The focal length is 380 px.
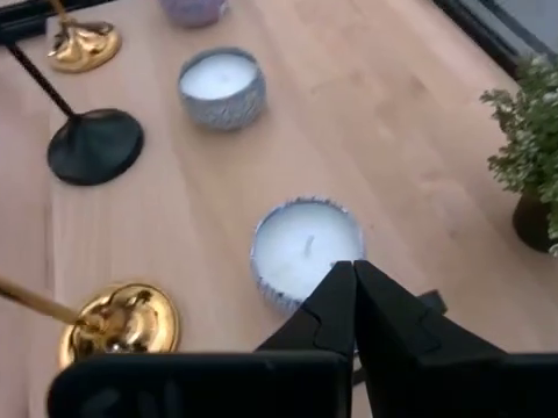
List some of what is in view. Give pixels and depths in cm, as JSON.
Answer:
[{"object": "white candle", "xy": [305, 246], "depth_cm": 19.6}]

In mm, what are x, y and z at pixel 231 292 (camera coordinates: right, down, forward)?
(-26, 48, 219)

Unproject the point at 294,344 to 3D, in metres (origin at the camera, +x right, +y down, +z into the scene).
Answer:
(0.003, 0.022, 0.060)

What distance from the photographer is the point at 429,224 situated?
0.385m

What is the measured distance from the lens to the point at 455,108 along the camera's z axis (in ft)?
1.512

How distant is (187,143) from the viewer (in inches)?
11.22

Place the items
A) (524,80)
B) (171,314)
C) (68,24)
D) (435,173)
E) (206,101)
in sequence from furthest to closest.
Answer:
(435,173) → (68,24) → (524,80) → (206,101) → (171,314)

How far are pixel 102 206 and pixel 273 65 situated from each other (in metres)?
0.173

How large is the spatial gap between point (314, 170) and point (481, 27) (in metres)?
0.439

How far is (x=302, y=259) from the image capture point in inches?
7.62

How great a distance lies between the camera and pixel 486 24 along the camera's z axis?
51.1 cm

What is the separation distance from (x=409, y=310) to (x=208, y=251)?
179 mm

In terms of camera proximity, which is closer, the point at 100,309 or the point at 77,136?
the point at 100,309

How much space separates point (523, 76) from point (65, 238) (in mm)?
363

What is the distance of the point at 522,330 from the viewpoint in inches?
12.59

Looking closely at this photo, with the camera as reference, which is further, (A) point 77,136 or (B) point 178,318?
(A) point 77,136

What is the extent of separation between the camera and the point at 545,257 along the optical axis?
35.0 cm

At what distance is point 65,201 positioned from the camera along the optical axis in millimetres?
273
